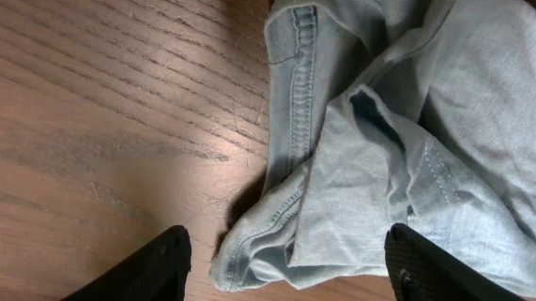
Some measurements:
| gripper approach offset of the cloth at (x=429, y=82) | 5.6 centimeters |
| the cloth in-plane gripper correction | 6.1 centimeters right; 3.5 centimeters up |
